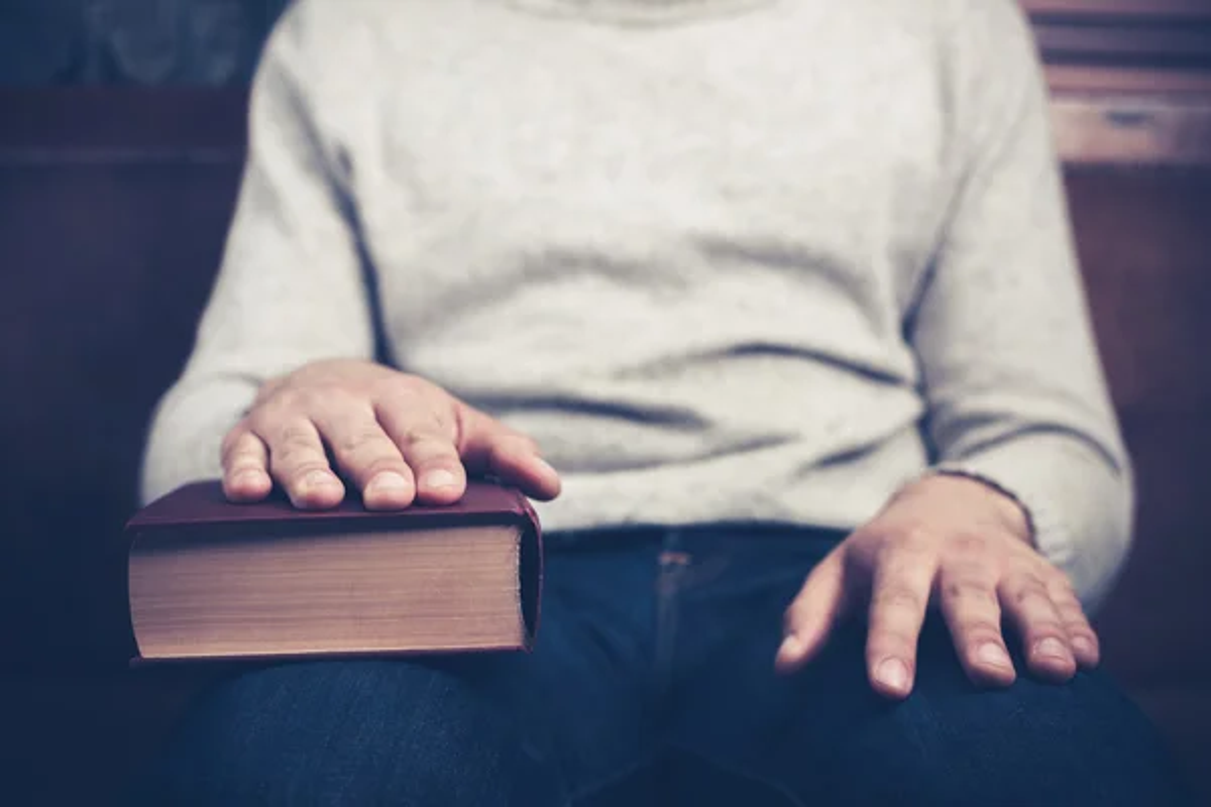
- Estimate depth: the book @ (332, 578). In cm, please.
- approx. 51.5 cm
